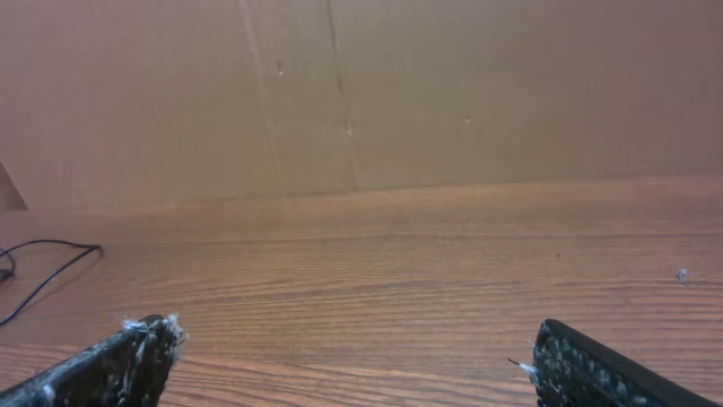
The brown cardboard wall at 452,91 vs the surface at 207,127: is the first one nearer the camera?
Yes.

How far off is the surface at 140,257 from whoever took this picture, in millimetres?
562 mm.

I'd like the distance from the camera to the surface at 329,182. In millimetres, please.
669 mm.

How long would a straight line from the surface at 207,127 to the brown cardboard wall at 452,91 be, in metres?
0.438 m.

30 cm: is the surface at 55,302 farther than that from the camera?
Yes.

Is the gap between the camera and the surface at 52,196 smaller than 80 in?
Yes.

